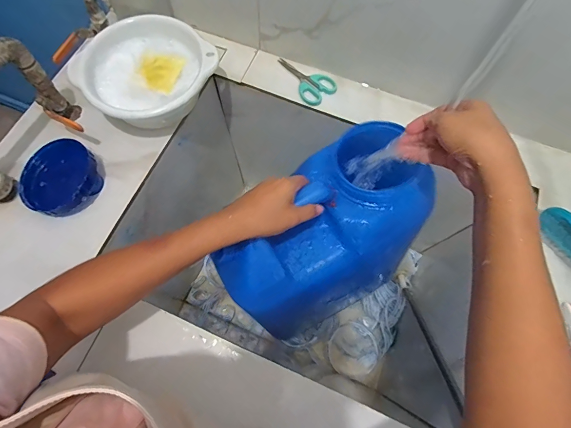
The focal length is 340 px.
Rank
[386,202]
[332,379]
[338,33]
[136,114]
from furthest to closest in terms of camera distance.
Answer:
[332,379], [338,33], [136,114], [386,202]

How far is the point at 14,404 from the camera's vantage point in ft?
0.772

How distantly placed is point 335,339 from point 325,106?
538 millimetres

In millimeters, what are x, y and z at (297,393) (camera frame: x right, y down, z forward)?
(15, 237, 455)

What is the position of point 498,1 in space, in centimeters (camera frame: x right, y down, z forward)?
(26.6, -26.7, 44.7)

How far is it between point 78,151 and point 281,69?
1.261ft

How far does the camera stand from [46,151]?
0.534 meters

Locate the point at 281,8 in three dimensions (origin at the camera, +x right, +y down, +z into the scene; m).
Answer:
(-0.008, -0.340, 0.567)

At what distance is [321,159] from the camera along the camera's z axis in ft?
1.594

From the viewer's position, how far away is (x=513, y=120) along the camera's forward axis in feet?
1.862

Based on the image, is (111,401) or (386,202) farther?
(386,202)

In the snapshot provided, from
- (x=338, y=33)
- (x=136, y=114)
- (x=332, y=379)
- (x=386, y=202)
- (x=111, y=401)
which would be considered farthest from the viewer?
(x=332, y=379)

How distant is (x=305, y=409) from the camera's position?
446 millimetres

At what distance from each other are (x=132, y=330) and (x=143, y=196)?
0.225 meters

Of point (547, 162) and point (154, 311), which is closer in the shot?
point (154, 311)

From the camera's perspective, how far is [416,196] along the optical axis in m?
0.459

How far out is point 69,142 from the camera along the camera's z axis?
537 mm

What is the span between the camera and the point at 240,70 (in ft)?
2.086

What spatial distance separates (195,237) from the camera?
36.8 centimetres

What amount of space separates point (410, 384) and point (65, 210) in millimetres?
789

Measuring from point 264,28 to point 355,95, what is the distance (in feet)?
0.668

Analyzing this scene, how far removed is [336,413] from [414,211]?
0.930ft

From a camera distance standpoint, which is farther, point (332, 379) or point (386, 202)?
point (332, 379)
